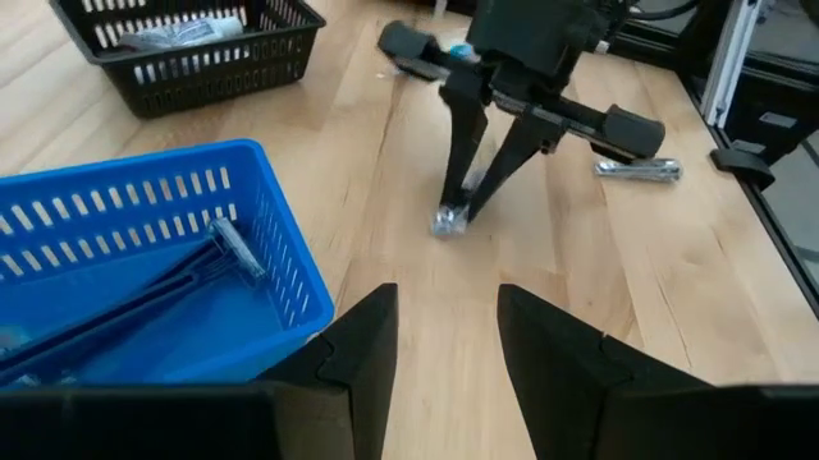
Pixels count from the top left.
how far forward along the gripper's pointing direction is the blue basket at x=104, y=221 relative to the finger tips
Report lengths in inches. 3.7
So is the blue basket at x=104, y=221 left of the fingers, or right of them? left
